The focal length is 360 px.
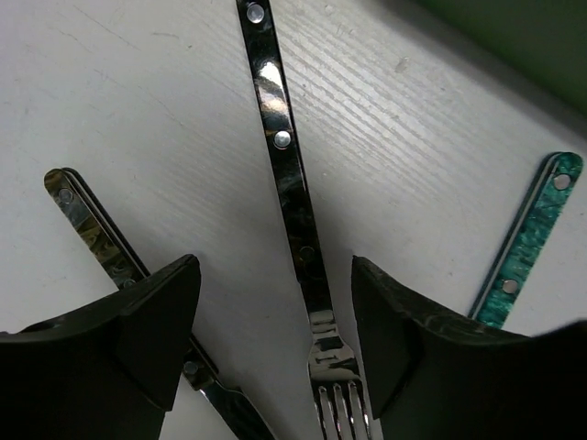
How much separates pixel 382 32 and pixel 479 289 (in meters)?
0.11

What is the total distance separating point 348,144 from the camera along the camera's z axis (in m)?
0.14

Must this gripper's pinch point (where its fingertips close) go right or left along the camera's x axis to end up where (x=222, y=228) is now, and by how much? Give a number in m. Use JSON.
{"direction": "left", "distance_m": 0.022}

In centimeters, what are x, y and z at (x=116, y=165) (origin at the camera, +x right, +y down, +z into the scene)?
(-7.1, -2.4, 15.1)

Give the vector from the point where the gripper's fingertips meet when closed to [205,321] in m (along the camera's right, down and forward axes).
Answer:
(-0.032, 0.028, 0.015)

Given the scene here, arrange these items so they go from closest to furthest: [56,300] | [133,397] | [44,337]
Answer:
[44,337], [133,397], [56,300]

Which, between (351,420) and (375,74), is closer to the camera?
(375,74)

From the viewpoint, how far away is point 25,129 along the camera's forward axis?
0.488 ft

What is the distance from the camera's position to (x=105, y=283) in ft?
0.53

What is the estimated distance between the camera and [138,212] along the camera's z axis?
0.507 ft

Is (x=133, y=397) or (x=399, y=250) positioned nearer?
(x=133, y=397)

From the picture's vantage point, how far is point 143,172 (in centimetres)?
15.1

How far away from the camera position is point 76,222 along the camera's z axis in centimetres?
15.1

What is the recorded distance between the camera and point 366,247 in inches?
6.08

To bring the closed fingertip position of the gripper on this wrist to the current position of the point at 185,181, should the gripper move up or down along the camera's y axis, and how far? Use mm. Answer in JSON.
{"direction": "up", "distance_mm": 35}

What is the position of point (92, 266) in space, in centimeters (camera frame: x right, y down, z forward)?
(-8.7, 1.9, 16.1)

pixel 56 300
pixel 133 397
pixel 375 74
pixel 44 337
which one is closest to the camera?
pixel 44 337

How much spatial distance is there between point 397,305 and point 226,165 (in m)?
0.09

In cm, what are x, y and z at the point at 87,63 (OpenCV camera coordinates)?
(-7.9, -6.4, 14.2)

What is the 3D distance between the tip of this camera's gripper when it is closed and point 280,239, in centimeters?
1.2

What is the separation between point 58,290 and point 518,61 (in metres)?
0.21

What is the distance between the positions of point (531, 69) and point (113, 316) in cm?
15.5

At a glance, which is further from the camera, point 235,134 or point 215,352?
point 215,352

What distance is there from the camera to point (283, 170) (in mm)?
144

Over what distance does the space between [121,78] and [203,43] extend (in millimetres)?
36

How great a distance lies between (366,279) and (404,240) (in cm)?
4.6

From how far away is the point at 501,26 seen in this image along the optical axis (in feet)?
0.38
